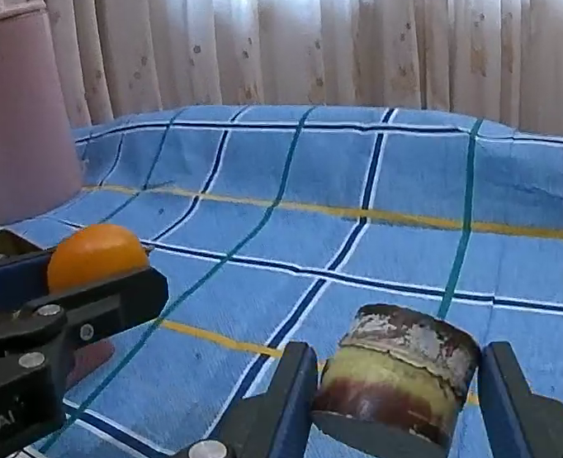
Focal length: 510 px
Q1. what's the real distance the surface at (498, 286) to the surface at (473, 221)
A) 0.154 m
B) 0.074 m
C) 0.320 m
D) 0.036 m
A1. B) 0.074 m

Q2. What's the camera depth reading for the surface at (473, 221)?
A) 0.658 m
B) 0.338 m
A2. B) 0.338 m

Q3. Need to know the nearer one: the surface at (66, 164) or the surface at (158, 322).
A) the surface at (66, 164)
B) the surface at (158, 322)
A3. B) the surface at (158, 322)

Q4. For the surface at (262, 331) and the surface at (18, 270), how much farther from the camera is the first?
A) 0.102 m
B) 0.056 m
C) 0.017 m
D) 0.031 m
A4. A) 0.102 m

